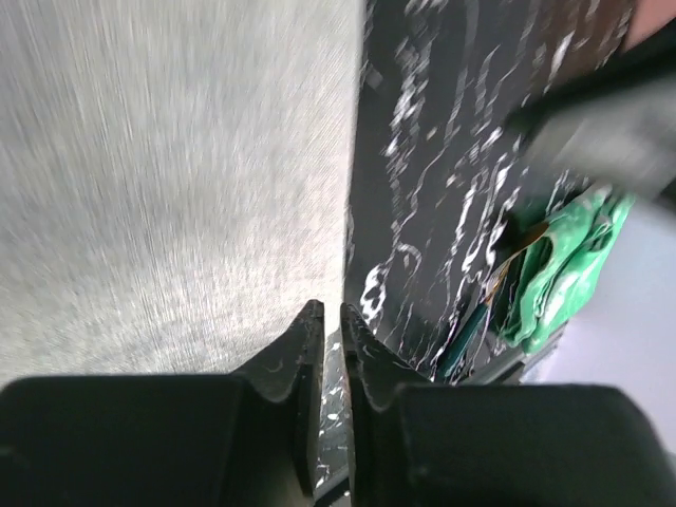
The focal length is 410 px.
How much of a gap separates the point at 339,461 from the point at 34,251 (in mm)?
299

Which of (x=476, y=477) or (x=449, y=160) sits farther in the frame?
(x=449, y=160)

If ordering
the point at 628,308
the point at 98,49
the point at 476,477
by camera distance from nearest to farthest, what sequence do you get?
the point at 476,477
the point at 98,49
the point at 628,308

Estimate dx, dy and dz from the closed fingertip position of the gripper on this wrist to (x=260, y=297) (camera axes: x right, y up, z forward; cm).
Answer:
(-3.8, -0.1, 5.7)

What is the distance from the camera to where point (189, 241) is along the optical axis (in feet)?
0.555

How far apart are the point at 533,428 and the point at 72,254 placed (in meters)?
0.154

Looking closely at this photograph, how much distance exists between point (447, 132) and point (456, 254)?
11.5 cm

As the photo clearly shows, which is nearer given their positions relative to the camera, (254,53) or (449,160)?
(254,53)

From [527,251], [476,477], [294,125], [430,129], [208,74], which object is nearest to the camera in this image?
[476,477]

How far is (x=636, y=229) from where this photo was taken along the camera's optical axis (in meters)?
0.674

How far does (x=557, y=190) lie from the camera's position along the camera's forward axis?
455 millimetres

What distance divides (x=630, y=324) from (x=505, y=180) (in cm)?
55.1

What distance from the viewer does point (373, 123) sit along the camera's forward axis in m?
0.216

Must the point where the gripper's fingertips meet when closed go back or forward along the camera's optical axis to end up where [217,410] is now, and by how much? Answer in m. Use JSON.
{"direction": "back", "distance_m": 0.109}

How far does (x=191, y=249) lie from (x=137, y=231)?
2.3 centimetres

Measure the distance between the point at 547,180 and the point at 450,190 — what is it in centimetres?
18.8

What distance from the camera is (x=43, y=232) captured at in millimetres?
133

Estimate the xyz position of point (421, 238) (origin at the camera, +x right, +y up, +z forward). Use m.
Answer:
(0.059, 0.014, 0.297)

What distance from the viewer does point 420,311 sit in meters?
0.343

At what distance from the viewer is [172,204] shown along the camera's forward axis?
0.521 feet

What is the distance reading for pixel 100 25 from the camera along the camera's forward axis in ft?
0.398

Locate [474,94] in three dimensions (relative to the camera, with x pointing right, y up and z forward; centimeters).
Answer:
(8.9, 10.8, 27.1)

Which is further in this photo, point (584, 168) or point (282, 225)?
point (282, 225)

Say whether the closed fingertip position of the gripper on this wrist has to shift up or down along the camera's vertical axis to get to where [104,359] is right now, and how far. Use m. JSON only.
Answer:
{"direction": "down", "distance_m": 0.022}

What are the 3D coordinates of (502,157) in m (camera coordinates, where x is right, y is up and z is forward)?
(0.132, 0.081, 0.333)

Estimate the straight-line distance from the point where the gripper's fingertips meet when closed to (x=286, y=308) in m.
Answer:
0.079

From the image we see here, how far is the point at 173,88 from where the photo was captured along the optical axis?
0.142m
